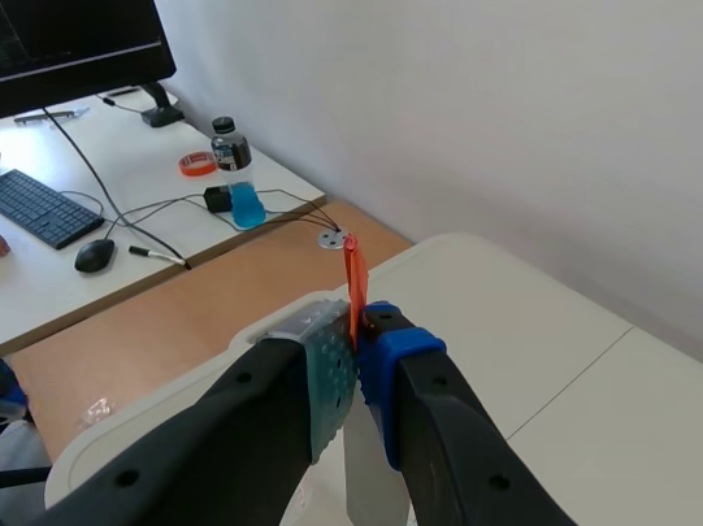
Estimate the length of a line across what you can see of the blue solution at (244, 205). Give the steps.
Actual size ≈ 8.9 cm
Endpoints: (235, 185), (254, 225)
Size in pixels = √((254 − 235)² + (225 − 185)²) = 44 px
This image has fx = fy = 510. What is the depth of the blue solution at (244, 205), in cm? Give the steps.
Depth = focal length × actual size / size in pixels = 510 × 8.9 / 44 = 103.2 cm
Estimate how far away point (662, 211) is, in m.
0.61
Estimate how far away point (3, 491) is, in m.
1.42
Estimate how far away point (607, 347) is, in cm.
53.3
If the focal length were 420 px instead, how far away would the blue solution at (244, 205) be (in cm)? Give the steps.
Depth = focal length × actual size / size in pixels = 420 × 8.9 / 44 = 85.0 cm
